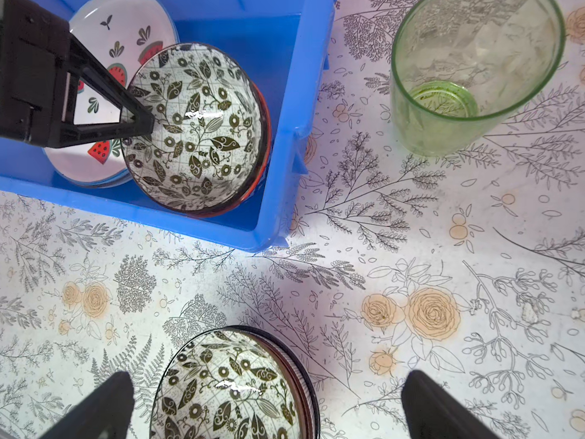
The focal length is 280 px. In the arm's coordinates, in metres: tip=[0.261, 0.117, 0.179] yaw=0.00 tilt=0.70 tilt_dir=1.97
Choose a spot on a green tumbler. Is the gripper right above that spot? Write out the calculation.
Green tumbler: pixel (473, 72)
Going straight down, the gripper lands at: (322, 320)
Error right in the image: about 0.128 m
Error up in the image: about 0.186 m
Image right, in the arm's axes = (cos(yaw), sin(yaw)) = (cos(0.00), sin(0.00)) = (1.000, 0.000)
Image up, in the arm's axes = (-sin(yaw), cos(yaw)) = (0.000, 1.000)
Move = error right * image right + error up * image up = 0.128 * (1.000, 0.000) + 0.186 * (0.000, 1.000) = (0.128, 0.186) m
Goal = tip + move = (0.261, 0.117) + (0.128, 0.186) = (0.389, 0.303) m
Distance to move = sqrt(0.128^2 + 0.186^2) = 0.226 m
Lined up (within 0.02 m)? 0.226 >= 0.02, so no
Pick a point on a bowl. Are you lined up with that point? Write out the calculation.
Bowl: pixel (196, 128)
Going straight down, the gripper lands at: (322, 320)
Error right in the image: about -0.101 m
Error up in the image: about 0.160 m
Image right, in the arm's axes = (cos(yaw), sin(yaw)) = (cos(0.00), sin(0.00)) = (1.000, 0.000)
Image up, in the arm's axes = (-sin(yaw), cos(yaw)) = (0.000, 1.000)
Move = error right * image right + error up * image up = -0.101 * (1.000, 0.000) + 0.160 * (0.000, 1.000) = (-0.101, 0.160) m
Goal = tip + move = (0.261, 0.117) + (-0.101, 0.160) = (0.160, 0.277) m
Distance to move = sqrt((-0.101)^2 + 0.160^2) = 0.189 m
Lined up (within 0.02 m)? 0.189 >= 0.02, so no
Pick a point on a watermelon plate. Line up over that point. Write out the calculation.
Watermelon plate: pixel (128, 32)
Going straight down, the gripper lands at: (322, 320)
Error right in the image: about -0.201 m
Error up in the image: about 0.290 m
Image right, in the arm's axes = (cos(yaw), sin(yaw)) = (cos(0.00), sin(0.00)) = (1.000, 0.000)
Image up, in the arm's axes = (-sin(yaw), cos(yaw)) = (0.000, 1.000)
Move = error right * image right + error up * image up = -0.201 * (1.000, 0.000) + 0.290 * (0.000, 1.000) = (-0.201, 0.290) m
Goal = tip + move = (0.261, 0.117) + (-0.201, 0.290) = (0.060, 0.407) m
Distance to move = sqrt((-0.201)^2 + 0.290^2) = 0.353 m
Lined up before the move (within 0.02 m)? 0.353 >= 0.02, so no
